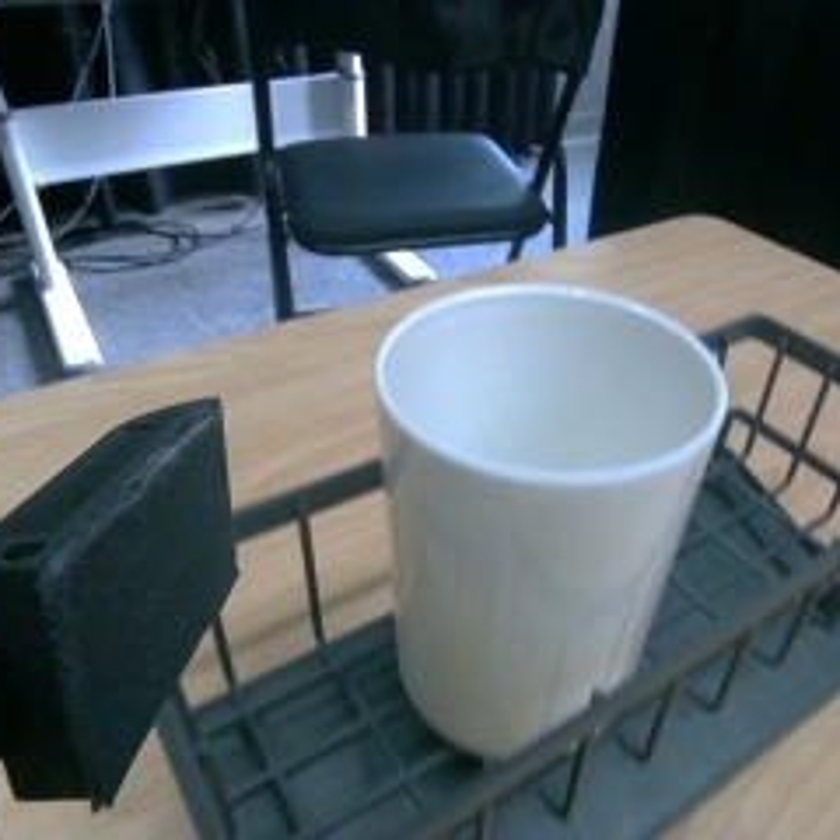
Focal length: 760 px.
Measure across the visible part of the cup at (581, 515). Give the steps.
Actual span ≈ 6.2 cm
Endpoints: (390, 531), (690, 507)
Span in the image = √((690 - 390)² + (531 - 507)²) = 301 px
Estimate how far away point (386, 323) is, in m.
0.463
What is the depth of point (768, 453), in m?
0.376
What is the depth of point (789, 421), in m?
0.398
